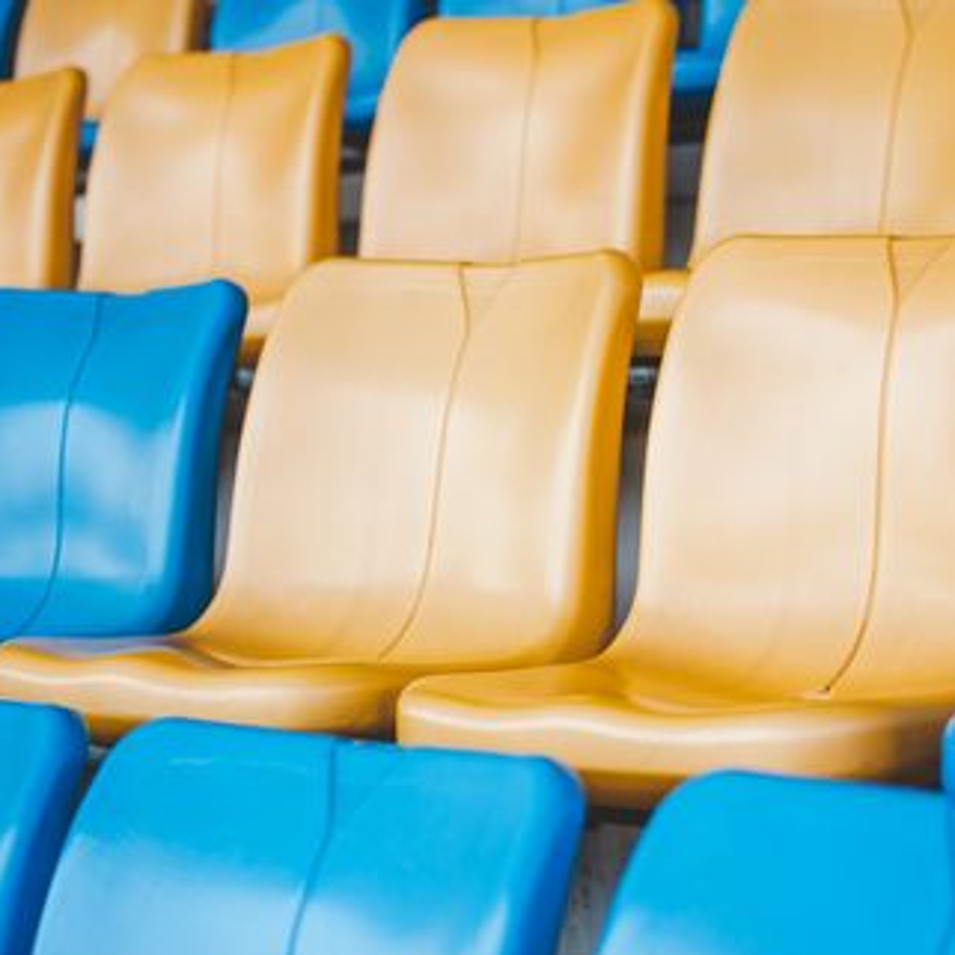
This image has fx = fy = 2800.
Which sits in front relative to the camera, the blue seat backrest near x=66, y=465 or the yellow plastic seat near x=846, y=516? The yellow plastic seat is the nearer one.
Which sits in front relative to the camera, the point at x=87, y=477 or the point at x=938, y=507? The point at x=938, y=507 is the nearer one.
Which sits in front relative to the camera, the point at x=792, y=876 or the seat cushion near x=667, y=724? The point at x=792, y=876 is the nearer one.
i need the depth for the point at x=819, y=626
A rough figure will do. Maybe 7 ft.
